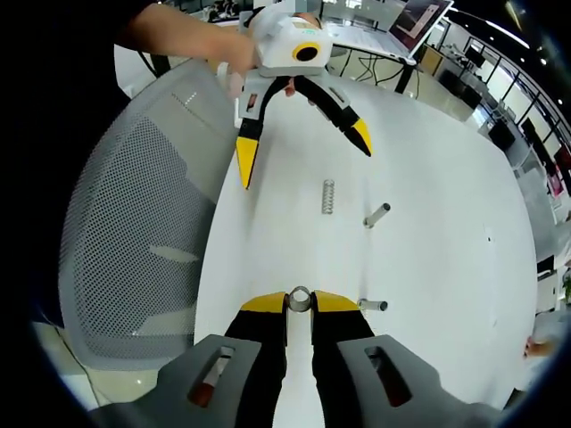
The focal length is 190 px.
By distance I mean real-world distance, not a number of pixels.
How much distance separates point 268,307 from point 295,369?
16.9 cm

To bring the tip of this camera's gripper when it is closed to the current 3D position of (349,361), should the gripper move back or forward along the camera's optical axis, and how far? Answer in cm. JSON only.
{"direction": "back", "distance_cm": 8.3}

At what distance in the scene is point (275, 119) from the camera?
0.345 meters

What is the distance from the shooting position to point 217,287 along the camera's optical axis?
0.210 metres

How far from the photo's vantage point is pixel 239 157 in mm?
168

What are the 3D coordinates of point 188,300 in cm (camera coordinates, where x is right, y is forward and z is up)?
(-15.0, 21.9, -13.0)

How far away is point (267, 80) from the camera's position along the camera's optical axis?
166mm

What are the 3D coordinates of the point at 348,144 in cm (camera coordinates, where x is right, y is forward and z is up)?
(10.2, 32.8, 12.4)

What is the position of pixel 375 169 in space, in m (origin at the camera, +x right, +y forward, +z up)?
(0.144, 0.306, 0.072)

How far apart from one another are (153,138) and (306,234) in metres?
0.240

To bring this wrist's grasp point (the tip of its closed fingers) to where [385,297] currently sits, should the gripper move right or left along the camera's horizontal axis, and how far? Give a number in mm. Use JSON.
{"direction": "right", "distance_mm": 122}

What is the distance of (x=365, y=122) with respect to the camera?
364 mm

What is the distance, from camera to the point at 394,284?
224 mm

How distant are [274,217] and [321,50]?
0.212 metres

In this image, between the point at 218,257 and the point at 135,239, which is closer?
the point at 135,239

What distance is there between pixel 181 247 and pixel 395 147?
425mm

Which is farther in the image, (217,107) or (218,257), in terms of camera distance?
(217,107)

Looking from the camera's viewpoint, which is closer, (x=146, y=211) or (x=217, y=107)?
(x=146, y=211)

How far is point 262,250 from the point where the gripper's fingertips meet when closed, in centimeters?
11.9

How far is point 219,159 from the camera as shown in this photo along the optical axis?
0.303 metres

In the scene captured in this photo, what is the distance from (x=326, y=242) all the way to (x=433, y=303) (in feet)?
0.682

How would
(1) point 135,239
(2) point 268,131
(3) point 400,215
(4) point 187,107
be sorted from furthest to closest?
(2) point 268,131 → (3) point 400,215 → (4) point 187,107 → (1) point 135,239

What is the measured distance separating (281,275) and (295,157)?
18.6cm

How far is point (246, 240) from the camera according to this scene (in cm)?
24.0

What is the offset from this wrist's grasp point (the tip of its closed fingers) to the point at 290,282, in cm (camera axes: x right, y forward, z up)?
(-0.8, 9.5, -2.6)

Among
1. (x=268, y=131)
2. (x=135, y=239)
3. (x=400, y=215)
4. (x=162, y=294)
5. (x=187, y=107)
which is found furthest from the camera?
(x=268, y=131)

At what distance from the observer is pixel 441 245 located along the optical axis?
0.252 meters
